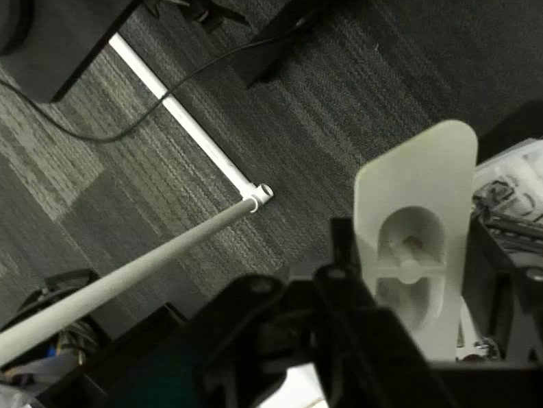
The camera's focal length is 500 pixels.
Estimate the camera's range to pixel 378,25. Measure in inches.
Around 42.8 inches.
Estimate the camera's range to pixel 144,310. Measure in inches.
Around 57.1 inches.
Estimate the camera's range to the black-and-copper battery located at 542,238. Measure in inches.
Around 8.7 inches.
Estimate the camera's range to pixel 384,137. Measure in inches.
Around 44.4 inches.
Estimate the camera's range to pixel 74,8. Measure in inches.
Around 19.3 inches.
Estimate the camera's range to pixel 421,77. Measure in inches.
Around 42.4 inches.
